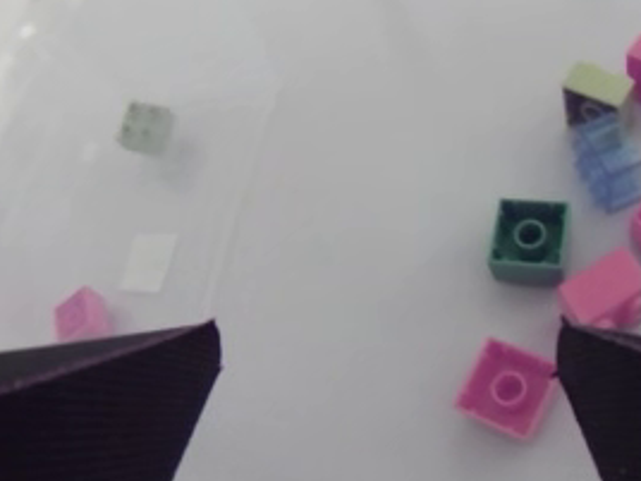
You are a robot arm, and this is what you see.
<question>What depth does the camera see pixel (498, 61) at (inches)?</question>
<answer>11.5</answer>
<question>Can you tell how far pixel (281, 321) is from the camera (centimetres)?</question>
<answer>27.1</answer>
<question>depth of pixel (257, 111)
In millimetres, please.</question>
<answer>358</answer>
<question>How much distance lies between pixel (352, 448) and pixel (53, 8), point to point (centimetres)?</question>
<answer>21.3</answer>
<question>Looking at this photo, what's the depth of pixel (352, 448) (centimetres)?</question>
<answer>22.4</answer>
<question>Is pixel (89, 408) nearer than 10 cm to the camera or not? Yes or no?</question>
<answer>yes</answer>
